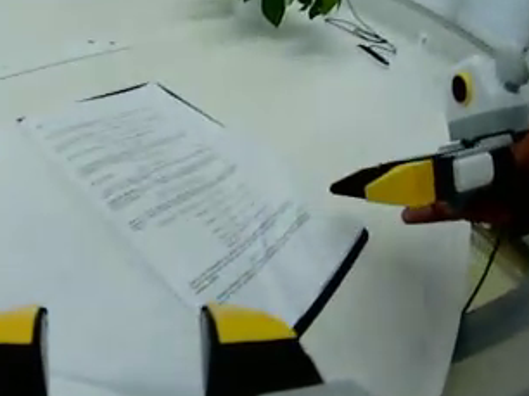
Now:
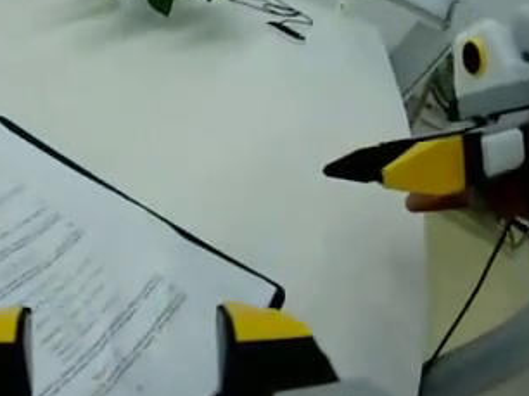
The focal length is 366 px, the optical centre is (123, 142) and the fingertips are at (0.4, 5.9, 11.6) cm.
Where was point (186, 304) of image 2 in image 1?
[308, 222]
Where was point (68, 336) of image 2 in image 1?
[229, 231]
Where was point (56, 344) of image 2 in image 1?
[223, 235]
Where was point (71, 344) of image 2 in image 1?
[232, 237]
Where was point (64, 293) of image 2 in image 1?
[225, 204]
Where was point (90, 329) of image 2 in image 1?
[245, 228]
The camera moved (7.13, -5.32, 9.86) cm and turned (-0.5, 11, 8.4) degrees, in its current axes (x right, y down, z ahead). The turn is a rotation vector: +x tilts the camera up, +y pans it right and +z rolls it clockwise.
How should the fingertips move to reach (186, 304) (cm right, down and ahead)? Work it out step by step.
In image 1: (308, 222)
Lens distortion: large, but it has little effect on this depth
With the camera's turn undone = (308, 222) rotated by (0.5, -11, -8.4) degrees = (235, 192)
Shift in y = 192 - 304 = -112 px
Pixels from centre = 192 - 142 = 50 px
Depth = (focal length * move down - pixels from centre * move ahead) / shift = (366 * (-5.32) - 50 * 9.86) / (-112) = (-1947.12 - 493) / (-112) = -2440.12 / (-112) = 21.8 cm
Right of the camera ~ 4.1 cm
Down from the camera ~ 10.5 cm
Offset = (right, down, depth) - fingertips = (4.1, 10.5, 21.8) - (0.4, 5.9, 11.6) = (3.7, 4.6, 10.2) cm
Between the fingers? no
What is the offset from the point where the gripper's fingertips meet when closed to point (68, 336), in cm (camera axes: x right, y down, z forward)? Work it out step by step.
In image 1: (229, 231)
Lens distortion: too large to triangulate
Estimated depth ~ 18.4 cm
Right of the camera ~ -3.1 cm
Down from the camera ~ 11.0 cm
Offset = (right, down, depth) - fingertips = (-3.1, 11.0, 18.4) - (0.4, 5.9, 11.6) = (-3.5, 5.1, 6.8) cm
Between the fingers? no
